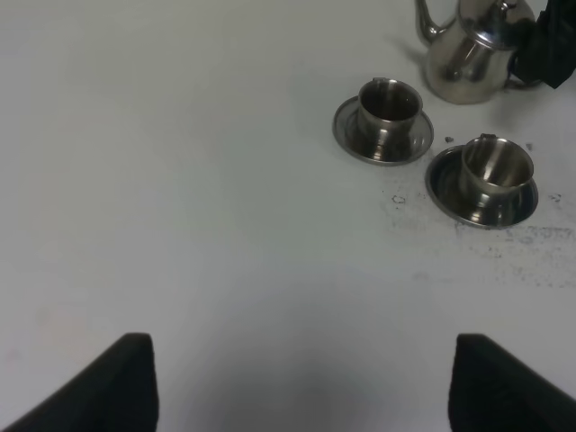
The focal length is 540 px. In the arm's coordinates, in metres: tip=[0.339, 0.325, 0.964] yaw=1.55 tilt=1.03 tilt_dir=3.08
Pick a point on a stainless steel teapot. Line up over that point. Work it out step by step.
Stainless steel teapot: at (472, 49)
Where the gripper would land: below the image
Gap right in the image ~ 0.175 m
Gap up in the image ~ 0.369 m
Image right, in the arm's axes = (cos(yaw), sin(yaw)) = (cos(1.55), sin(1.55)) = (0.021, 1.000)
Image up, in the arm's axes = (-sin(yaw), cos(yaw)) = (-1.000, 0.021)
Move = gap right * image right + gap up * image up = 0.175 * (0.021, 1.000) + 0.369 * (-1.000, 0.021) = (-0.365, 0.183) m
Target = tip + move = (0.339, 0.325) + (-0.365, 0.183) = (-0.026, 0.508) m
Distance to move = sqrt((-0.365)**2 + 0.183**2) = 0.408 m
Lined up before the move (within 0.02 m)? 0.408 >= 0.02, so no
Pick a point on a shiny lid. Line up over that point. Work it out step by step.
Shiny lid: at (495, 22)
Where the gripper would land: below the image
Gap right in the image ~ 0.187 m
Gap up in the image ~ 0.372 m
Image right, in the arm's axes = (cos(yaw), sin(yaw)) = (cos(1.55), sin(1.55)) = (0.021, 1.000)
Image up, in the arm's axes = (-sin(yaw), cos(yaw)) = (-1.000, 0.021)
Move = gap right * image right + gap up * image up = 0.187 * (0.021, 1.000) + 0.372 * (-1.000, 0.021) = (-0.368, 0.195) m
Target = tip + move = (0.339, 0.325) + (-0.368, 0.195) = (-0.029, 0.520) m
Distance to move = sqrt((-0.368)**2 + 0.195**2) = 0.416 m
Lined up before the move (within 0.02 m)? 0.416 >= 0.02, so no
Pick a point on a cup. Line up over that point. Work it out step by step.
Cup: at (497, 166)
Where the gripper would land: below the image
Gap right in the image ~ 0.188 m
Gap up in the image ~ 0.261 m
Image right, in the arm's axes = (cos(yaw), sin(yaw)) = (cos(1.55), sin(1.55)) = (0.021, 1.000)
Image up, in the arm's axes = (-sin(yaw), cos(yaw)) = (-1.000, 0.021)
Move = gap right * image right + gap up * image up = 0.188 * (0.021, 1.000) + 0.261 * (-1.000, 0.021) = (-0.257, 0.193) m
Target = tip + move = (0.339, 0.325) + (-0.257, 0.193) = (0.082, 0.518) m
Distance to move = sqrt((-0.257)**2 + 0.193**2) = 0.321 m
Lined up before the move (within 0.02 m)? 0.321 >= 0.02, so no
